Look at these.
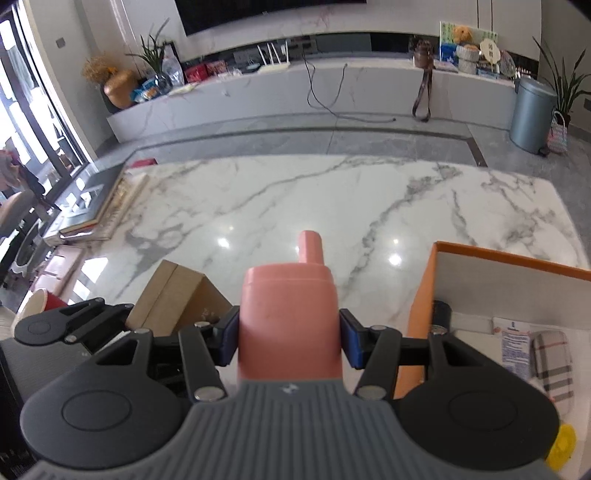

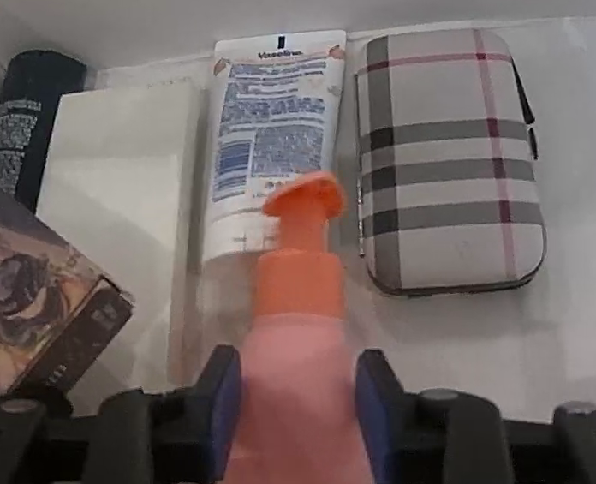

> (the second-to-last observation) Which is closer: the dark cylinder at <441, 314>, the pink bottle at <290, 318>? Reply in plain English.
Going with the pink bottle.
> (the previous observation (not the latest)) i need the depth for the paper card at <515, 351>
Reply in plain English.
The paper card at <515, 351> sits about 214 millimeters away.
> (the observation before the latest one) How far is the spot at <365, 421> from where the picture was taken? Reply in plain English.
Around 45 millimeters.
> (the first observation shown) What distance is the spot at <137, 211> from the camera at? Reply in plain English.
The depth is 541 millimeters.
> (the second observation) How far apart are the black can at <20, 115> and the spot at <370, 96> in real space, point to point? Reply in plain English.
The distance is about 146 millimeters.
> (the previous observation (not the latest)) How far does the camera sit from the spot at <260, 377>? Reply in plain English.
It's roughly 103 millimeters from the lens.
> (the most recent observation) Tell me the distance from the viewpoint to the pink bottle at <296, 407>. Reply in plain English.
Around 128 millimeters.
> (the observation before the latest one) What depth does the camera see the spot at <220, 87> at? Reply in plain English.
Close to 1576 millimeters.
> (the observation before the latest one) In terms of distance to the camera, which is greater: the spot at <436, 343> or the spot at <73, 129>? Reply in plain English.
Probably the spot at <73, 129>.
